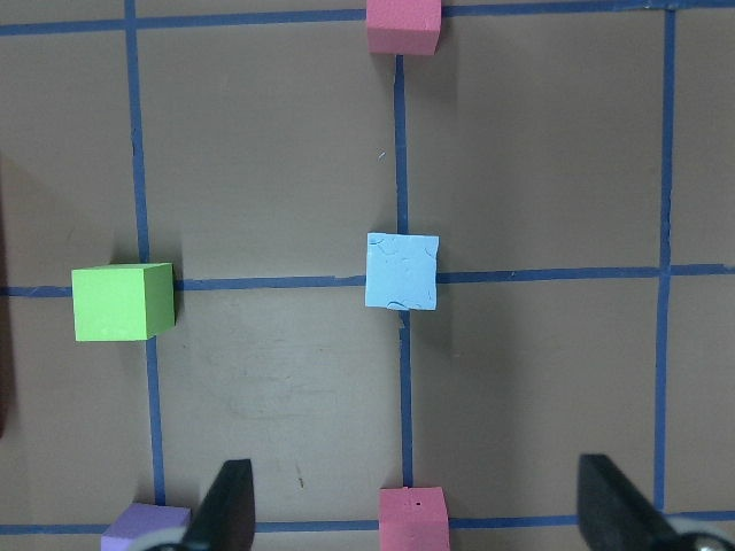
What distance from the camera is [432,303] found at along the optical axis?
43.0cm

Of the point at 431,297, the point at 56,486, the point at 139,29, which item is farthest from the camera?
the point at 56,486

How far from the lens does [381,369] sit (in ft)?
1.633

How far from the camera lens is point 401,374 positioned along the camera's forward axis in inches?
19.60

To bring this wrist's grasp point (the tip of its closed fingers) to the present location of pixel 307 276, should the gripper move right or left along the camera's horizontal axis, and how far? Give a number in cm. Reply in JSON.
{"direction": "left", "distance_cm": 7.1}

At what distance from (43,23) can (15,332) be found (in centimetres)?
28.3

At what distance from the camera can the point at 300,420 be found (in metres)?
0.503

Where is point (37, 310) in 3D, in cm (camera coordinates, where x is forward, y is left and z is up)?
(49.7, 31.1, -3.1)

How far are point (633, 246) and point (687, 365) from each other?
12.3 centimetres

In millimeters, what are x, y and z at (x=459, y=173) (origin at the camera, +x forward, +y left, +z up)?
(481, -81, 94)

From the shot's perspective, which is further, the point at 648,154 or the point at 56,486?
the point at 56,486

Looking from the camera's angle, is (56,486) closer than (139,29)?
No

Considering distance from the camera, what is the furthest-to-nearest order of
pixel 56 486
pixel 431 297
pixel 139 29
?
pixel 56 486
pixel 139 29
pixel 431 297

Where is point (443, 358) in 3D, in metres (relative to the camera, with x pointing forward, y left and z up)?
(0.496, -0.068, -0.076)

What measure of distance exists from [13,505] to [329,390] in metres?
0.329

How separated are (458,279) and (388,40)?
0.215 metres

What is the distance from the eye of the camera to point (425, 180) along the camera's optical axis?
48.2 centimetres

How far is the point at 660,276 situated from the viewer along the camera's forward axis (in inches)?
19.14

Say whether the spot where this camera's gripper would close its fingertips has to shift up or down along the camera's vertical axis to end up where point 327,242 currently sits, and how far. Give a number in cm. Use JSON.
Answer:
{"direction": "up", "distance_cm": 8.9}

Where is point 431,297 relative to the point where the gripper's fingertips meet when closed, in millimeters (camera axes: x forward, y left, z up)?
(269, -36, 41)

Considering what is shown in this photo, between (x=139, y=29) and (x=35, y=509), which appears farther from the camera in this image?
(x=35, y=509)

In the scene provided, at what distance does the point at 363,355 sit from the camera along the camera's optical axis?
0.497m

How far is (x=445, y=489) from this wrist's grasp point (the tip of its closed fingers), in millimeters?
379

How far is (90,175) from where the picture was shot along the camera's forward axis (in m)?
0.486

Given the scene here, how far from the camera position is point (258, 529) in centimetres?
51.3

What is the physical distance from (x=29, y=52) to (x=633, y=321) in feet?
1.972

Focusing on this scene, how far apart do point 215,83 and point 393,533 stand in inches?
16.76
